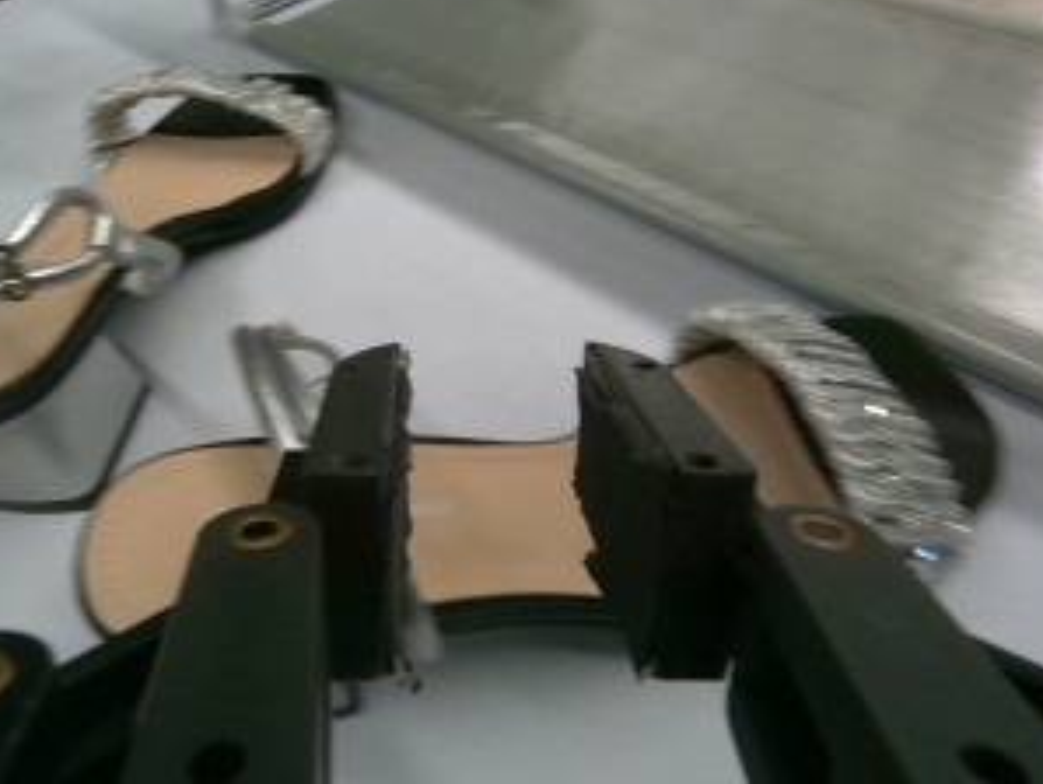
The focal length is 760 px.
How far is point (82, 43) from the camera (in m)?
0.44
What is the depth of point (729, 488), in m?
0.07
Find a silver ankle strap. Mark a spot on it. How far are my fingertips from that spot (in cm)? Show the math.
Where the fingertips would meet: at (489, 407), depth ≈ 11.2 cm
Silver ankle strap: at (880, 446), depth ≈ 17.1 cm
Ahead = object depth - fingertip depth = 17.1 - 11.2 = 5.9 cm
Right of the fingertips ≈ 9.3 cm
Down from the fingertips ≈ 1.2 cm
Distance = sqrt(ahead^2 + right^2 + down^2) = sqrt(5.9^2 + 9.3^2 + 1.2^2) = 11.1 cm
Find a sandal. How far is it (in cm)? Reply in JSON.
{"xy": [15, 390], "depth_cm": 20.1}
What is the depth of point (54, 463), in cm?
22.7
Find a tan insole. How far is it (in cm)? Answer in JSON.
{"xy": [176, 176], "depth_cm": 31.4}
